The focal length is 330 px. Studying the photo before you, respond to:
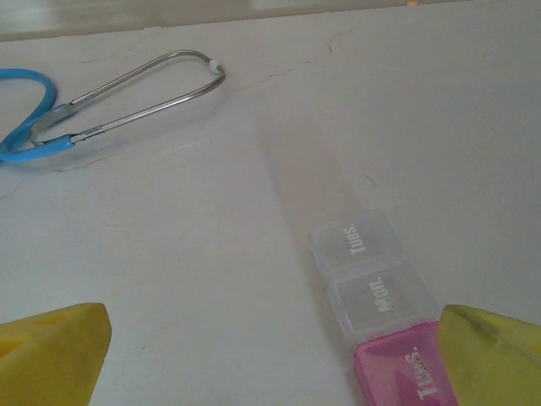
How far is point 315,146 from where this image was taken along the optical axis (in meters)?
0.23

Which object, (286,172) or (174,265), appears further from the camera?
(286,172)

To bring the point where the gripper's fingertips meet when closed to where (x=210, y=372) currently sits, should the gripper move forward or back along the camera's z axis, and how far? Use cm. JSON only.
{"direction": "forward", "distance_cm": 5.5}

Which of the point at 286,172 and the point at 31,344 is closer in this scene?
the point at 31,344

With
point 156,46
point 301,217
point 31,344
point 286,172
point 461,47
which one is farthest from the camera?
point 156,46

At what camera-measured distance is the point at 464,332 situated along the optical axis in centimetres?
8.2

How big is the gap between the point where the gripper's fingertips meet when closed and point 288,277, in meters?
0.08

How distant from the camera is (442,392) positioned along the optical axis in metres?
0.11

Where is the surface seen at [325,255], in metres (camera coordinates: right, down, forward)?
(0.029, 0.026, 0.170)

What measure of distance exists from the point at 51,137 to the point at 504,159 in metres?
0.34

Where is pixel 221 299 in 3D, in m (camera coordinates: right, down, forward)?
(-0.024, 0.049, 0.170)

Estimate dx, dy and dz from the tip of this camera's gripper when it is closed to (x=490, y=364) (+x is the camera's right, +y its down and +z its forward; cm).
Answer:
(4.8, 0.2, -2.1)

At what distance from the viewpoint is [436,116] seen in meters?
0.23

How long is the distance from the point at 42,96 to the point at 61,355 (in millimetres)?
333

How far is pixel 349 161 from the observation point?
0.711 feet

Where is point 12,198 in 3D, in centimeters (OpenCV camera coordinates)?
(-18.4, -0.3, 23.6)

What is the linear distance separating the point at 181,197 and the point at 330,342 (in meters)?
0.13

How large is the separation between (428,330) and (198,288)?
11.0 cm

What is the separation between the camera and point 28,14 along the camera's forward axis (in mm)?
416

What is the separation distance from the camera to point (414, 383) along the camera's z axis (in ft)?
0.38

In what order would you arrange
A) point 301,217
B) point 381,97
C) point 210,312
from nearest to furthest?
1. point 210,312
2. point 301,217
3. point 381,97

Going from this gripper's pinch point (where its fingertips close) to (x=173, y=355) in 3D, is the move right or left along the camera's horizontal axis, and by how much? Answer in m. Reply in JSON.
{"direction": "left", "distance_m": 0.046}

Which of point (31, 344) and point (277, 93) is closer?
point (31, 344)

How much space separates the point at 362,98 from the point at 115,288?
214 mm

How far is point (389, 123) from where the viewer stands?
0.23 metres

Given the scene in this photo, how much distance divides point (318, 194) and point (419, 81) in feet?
0.45

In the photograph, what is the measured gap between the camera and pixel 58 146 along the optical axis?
0.24 metres
